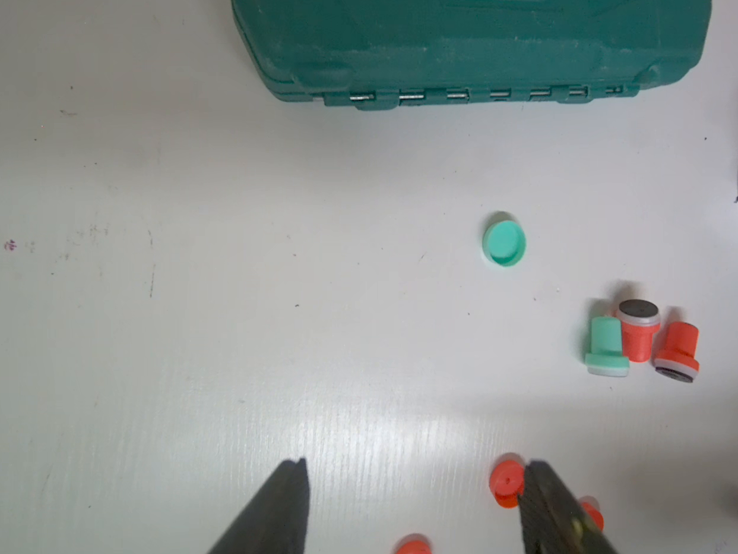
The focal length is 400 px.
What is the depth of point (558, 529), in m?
0.07
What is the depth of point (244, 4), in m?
0.15
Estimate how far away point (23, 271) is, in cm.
18.2
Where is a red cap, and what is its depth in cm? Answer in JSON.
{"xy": [506, 481], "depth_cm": 26.2}
